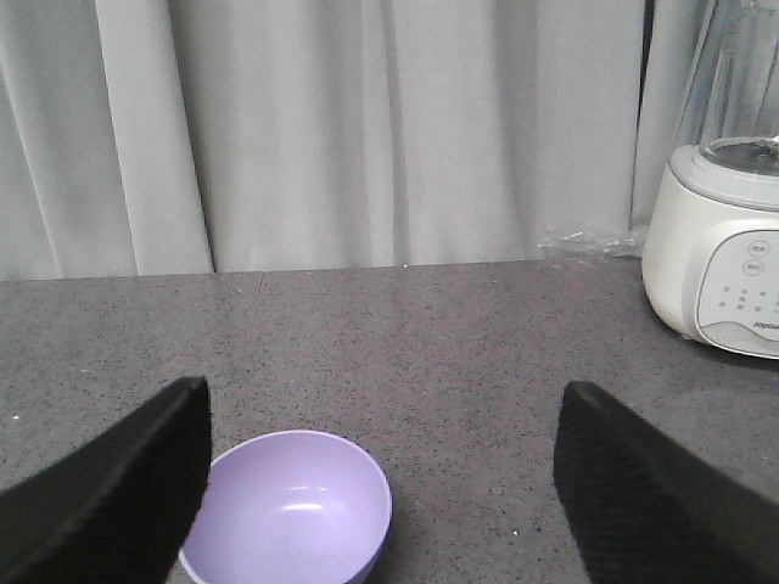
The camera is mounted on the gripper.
I need the offset from my fingertips to the bowl along my own left/right, up/down and forward/back axes. Use a full sentence. -> For the jaws to reach the bowl, they need to travel 2.6 in to the left, 9.8 in down and 9.6 in forward.
